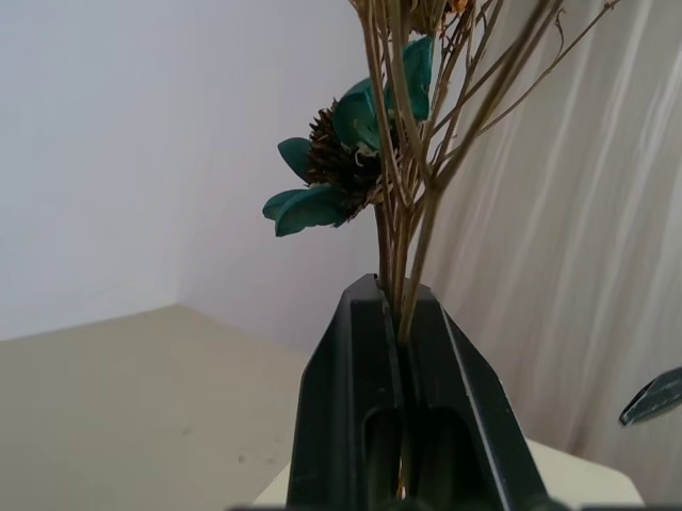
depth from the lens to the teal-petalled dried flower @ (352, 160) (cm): 9.4
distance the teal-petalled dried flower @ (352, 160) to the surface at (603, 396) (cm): 114.9
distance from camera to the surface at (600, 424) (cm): 99.0
